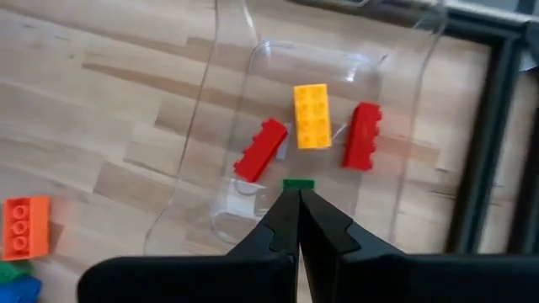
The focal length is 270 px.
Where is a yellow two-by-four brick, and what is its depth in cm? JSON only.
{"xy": [313, 124], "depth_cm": 27.0}
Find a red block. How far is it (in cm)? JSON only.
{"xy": [258, 152], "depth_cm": 26.5}
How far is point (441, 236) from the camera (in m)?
0.275
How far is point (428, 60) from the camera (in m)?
0.296
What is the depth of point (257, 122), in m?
0.302
